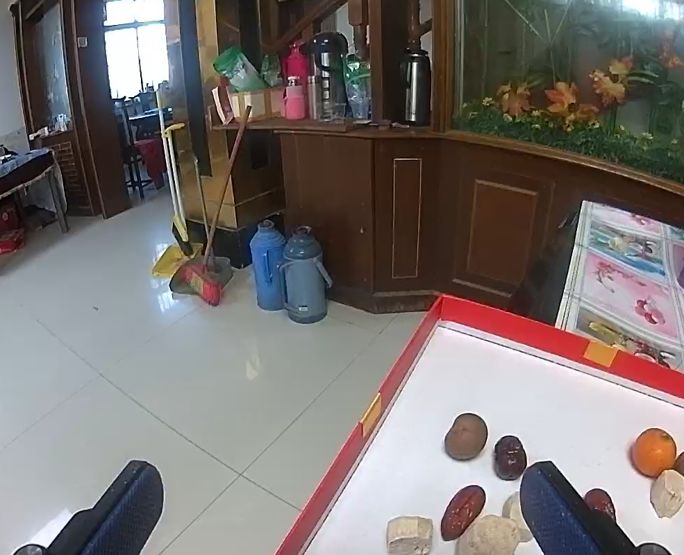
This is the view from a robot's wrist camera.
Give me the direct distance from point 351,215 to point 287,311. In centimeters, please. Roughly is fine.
It comes to 49 cm.
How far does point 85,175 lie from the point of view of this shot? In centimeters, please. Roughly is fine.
It's about 309 cm away.
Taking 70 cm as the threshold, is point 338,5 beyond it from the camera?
Yep.
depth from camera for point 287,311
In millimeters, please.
The camera is 1801 mm from point 287,311.
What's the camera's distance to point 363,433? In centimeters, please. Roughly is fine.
Somewhere near 22 cm.
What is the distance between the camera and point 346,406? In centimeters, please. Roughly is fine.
Around 131 cm.
